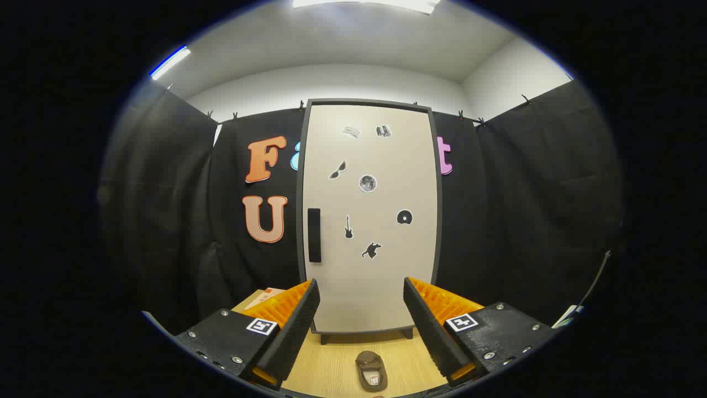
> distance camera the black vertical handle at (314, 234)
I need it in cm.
42.9 cm.
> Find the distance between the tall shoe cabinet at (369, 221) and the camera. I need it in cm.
45.6 cm.
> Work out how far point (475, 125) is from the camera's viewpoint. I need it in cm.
113.3 cm.
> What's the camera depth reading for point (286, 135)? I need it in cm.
105.6 cm.
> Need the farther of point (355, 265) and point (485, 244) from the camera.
Point (485, 244).
